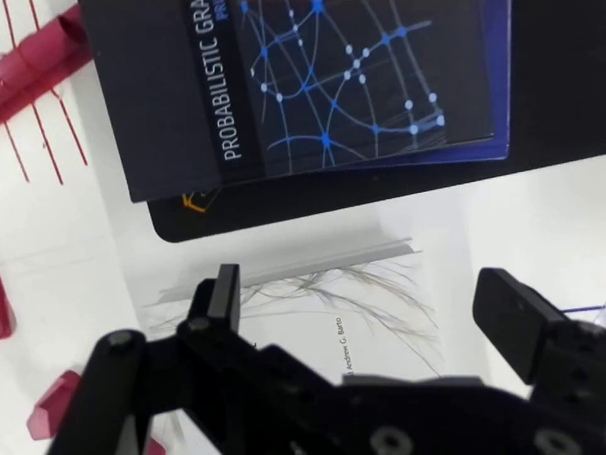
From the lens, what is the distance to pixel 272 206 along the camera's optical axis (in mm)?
376

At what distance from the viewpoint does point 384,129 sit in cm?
27.1

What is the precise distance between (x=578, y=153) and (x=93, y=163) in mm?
403

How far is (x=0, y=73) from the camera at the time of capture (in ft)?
1.134

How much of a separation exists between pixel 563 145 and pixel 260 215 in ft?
0.803

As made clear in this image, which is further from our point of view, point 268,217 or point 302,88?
point 268,217

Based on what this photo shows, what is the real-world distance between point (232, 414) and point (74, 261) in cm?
37.0

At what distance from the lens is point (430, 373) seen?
360 millimetres

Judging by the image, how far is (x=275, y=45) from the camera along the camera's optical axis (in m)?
0.265

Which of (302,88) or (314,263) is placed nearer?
(302,88)

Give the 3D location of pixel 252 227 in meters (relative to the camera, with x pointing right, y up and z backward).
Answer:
(-0.046, 0.000, -0.381)

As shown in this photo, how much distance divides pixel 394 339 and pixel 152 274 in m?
0.224

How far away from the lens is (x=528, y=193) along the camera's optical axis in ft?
1.176

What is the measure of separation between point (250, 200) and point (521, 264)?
0.760 feet

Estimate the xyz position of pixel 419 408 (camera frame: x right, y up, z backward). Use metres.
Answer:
(0.021, -0.033, -0.081)

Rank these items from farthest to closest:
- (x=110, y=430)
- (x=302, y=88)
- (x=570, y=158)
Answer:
(x=570, y=158)
(x=302, y=88)
(x=110, y=430)

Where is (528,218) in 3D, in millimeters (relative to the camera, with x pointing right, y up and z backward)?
(180, 7, -363)

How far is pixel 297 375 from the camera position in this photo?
89 mm

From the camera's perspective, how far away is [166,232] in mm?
388

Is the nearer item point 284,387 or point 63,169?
point 284,387

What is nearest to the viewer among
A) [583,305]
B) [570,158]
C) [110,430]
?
[110,430]

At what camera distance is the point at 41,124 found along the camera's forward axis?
37.8 cm

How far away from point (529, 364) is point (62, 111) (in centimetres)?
40.0
